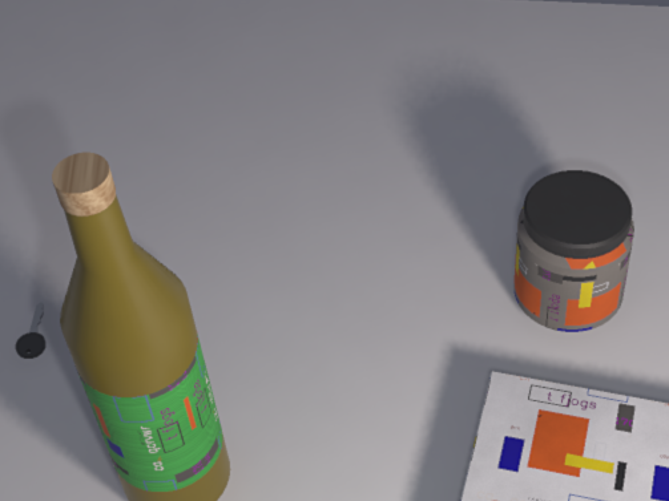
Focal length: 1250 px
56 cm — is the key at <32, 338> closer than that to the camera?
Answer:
No
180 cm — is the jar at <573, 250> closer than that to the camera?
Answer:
Yes
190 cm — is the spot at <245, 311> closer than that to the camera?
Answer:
Yes
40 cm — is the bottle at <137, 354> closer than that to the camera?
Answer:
No
